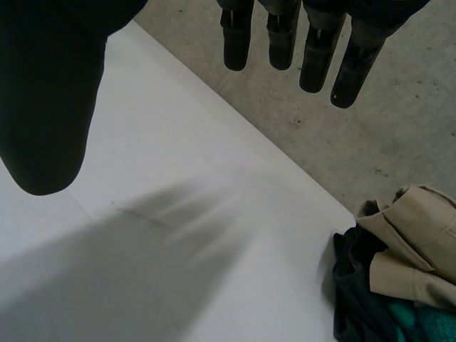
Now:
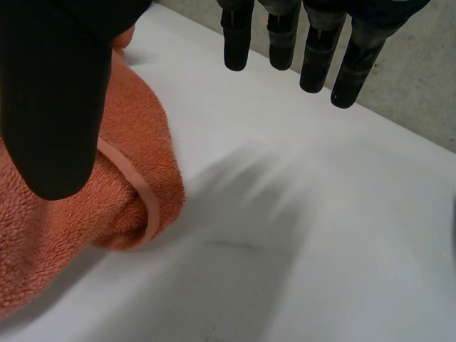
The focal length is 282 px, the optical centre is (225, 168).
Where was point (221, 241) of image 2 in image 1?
[131, 211]
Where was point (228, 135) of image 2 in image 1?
[161, 137]
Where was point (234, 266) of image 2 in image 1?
[137, 231]
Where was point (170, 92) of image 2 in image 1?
[117, 88]
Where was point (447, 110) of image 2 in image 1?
[343, 170]
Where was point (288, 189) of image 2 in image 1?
[201, 191]
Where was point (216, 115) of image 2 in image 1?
[154, 119]
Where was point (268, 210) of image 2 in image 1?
[179, 201]
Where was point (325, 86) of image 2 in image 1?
[257, 128]
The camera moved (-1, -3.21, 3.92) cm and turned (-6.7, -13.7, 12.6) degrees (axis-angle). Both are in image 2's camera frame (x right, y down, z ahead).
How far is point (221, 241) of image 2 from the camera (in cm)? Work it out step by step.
In image 1: (131, 211)
Lens distortion: small
With the camera's turn undone = (131, 211) rotated by (6.7, 13.7, -12.6) degrees = (209, 188)
Parallax in y = 188 − 241 = -53 px
Pixels from centre = 188 − 168 = 20 px
Depth = (focal length × move down − pixels from centre × move ahead) / parallax = (282 × (-3.21) − 20 × 3.92) / (-53) = (-905.22 − 78.4) / (-53) = -983.62 / (-53) = 18.6 cm
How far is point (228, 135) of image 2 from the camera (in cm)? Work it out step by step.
In image 1: (161, 137)
Lens distortion: small
With the camera's turn undone = (161, 137) rotated by (6.7, 13.7, -12.6) degrees = (220, 112)
Parallax in y = 112 − 135 = -23 px
Pixels from centre = 112 − 168 = -56 px
Depth = (focal length × move down − pixels from centre × move ahead) / parallax = (282 × (-3.21) − (-56) × 3.92) / (-23) = (-905.22 − (-219.52)) / (-23) = -685.7 / (-23) = 29.8 cm
